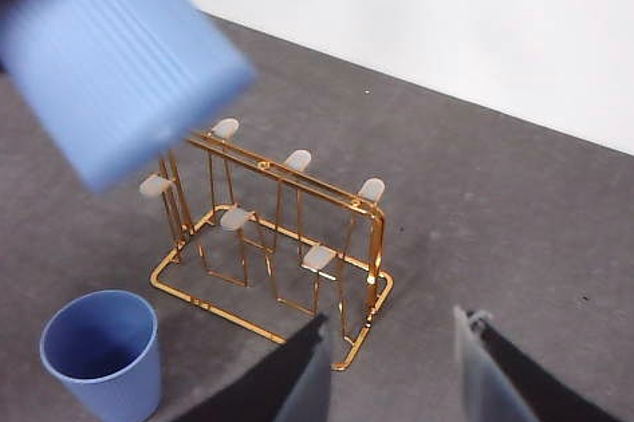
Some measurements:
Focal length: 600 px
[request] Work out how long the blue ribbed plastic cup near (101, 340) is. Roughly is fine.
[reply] About 4 inches.
